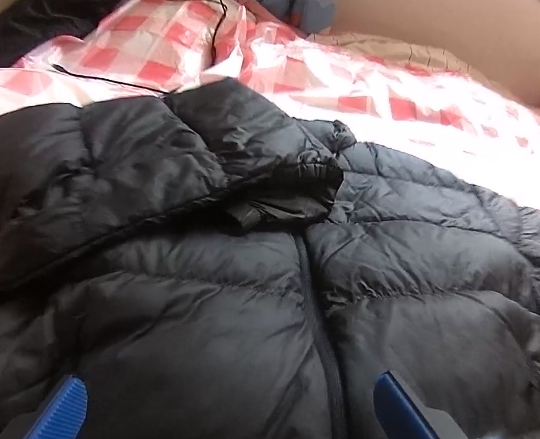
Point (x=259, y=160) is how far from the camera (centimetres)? It's 25.5 cm away.
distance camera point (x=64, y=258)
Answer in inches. I'd estimate 6.9 in.
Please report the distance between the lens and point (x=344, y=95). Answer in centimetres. Maybe 59.8 cm.
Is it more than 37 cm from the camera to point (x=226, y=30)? yes
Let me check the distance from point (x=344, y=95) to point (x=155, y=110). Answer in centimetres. That's roughly 40.2 cm.
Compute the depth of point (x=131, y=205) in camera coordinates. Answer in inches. Estimated at 8.0 in.
